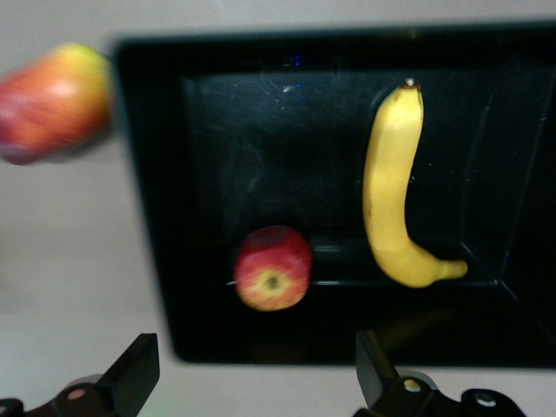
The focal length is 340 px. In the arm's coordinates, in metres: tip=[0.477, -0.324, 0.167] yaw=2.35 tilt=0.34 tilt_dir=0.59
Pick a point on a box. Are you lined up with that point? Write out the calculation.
Box: pixel (218, 140)
Where the gripper would land: (280, 204)
Error right in the picture ≈ -0.053 m
Error up in the picture ≈ 0.062 m
Picture right, in the arm's axes = (cos(yaw), sin(yaw)) = (cos(2.35), sin(2.35)) = (-0.703, 0.711)
Picture up, in the arm's axes = (-sin(yaw), cos(yaw)) = (-0.711, -0.703)
Move = error right · picture right + error up · picture up = -0.053 · (-0.703, 0.711) + 0.062 · (-0.711, -0.703) = (-0.007, -0.081) m
New position = tip + move = (0.477, -0.324) + (-0.007, -0.081) = (0.470, -0.405) m
Length of the move = √((-0.007)² + (-0.081)²) = 0.081 m
Lined up (within 0.02 m)? 0.081 ≥ 0.02, so no
